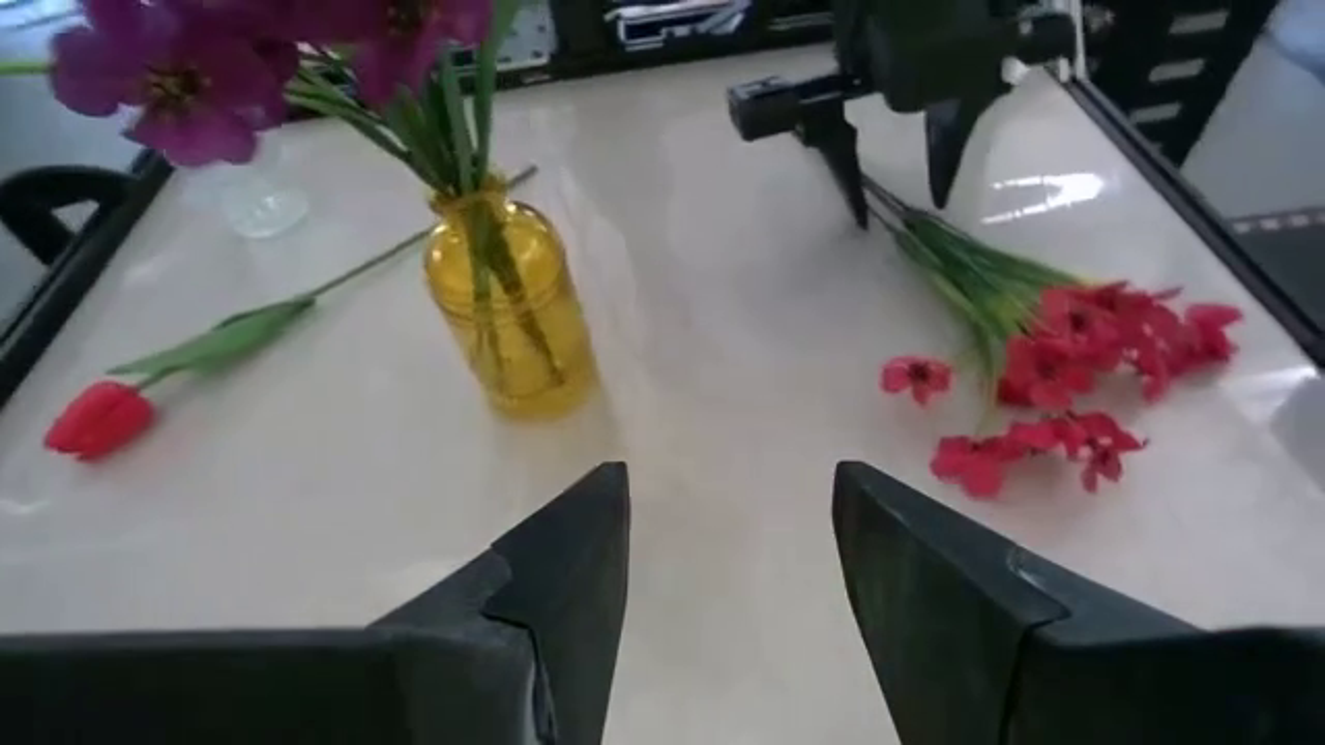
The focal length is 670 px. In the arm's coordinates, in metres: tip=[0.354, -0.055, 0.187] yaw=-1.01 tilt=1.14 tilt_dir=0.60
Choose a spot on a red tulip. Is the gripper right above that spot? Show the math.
Red tulip: pixel (102, 416)
Going straight down, the gripper lands: below the picture
Offset right in the picture ≈ -0.336 m
Offset up in the picture ≈ 0.178 m
Picture right, in the arm's axes = (cos(yaw), sin(yaw)) = (cos(-1.01), sin(-1.01)) = (0.532, -0.847)
Picture up, in the arm's axes = (-sin(yaw), cos(yaw)) = (0.847, 0.532)
Move = offset right × picture right + offset up × picture up = -0.336 × (0.532, -0.847) + 0.178 × (0.847, 0.532) = (-0.028, 0.379) m
Target = tip + move = (0.354, -0.055) + (-0.028, 0.379) = (0.326, 0.324) m
Distance to move = √((-0.028)² + 0.379²) = 0.380 m
Lined up (within 0.02 m)? 0.380 ≥ 0.02, so no
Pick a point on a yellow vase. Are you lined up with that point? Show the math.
Yellow vase: pixel (508, 311)
Going straight down, the gripper lands: below the picture
Offset right in the picture ≈ -0.092 m
Offset up in the picture ≈ 0.172 m
Picture right, in the arm's axes = (cos(yaw), sin(yaw)) = (cos(-1.01), sin(-1.01)) = (0.532, -0.847)
Picture up, in the arm's axes = (-sin(yaw), cos(yaw)) = (0.847, 0.532)
Move = offset right × picture right + offset up × picture up = -0.092 × (0.532, -0.847) + 0.172 × (0.847, 0.532) = (0.097, 0.169) m
Target = tip + move = (0.354, -0.055) + (0.097, 0.169) = (0.451, 0.114) m
Distance to move = √(0.097² + 0.169²) = 0.195 m
Lined up (within 0.02 m)? 0.195 ≥ 0.02, so no
